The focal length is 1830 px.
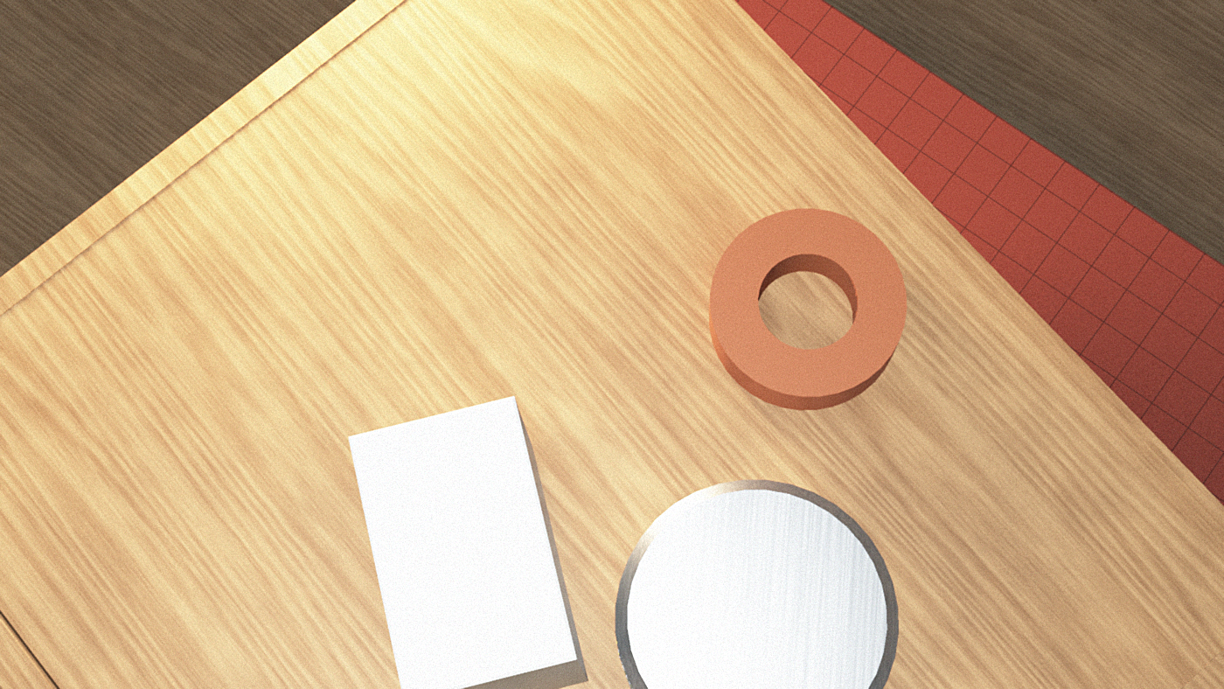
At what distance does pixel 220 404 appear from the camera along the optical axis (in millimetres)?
605

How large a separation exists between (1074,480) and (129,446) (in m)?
0.307

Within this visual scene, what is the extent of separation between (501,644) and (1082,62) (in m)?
1.560

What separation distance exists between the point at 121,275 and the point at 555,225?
14.7cm

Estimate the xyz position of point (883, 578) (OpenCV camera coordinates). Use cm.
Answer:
(8.1, 7.0, 54.9)

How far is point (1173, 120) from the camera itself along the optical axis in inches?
75.11

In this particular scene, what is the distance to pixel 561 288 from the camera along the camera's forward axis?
24.07 inches

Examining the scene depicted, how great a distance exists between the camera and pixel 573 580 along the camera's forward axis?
58.6 cm

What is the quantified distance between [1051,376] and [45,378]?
332mm

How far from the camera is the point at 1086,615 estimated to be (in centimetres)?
57.7

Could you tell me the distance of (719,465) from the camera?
59.4 cm

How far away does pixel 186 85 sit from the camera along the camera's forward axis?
195.6 cm

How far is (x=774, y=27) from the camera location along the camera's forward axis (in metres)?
1.174

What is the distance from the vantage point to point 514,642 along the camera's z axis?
0.509 metres

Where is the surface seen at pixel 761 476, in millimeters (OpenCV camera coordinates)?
(48, 42, 592)

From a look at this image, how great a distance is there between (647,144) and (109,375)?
0.196 meters

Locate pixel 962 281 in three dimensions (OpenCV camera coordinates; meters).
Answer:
(0.116, -0.021, 0.607)

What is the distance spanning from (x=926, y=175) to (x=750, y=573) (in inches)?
25.17
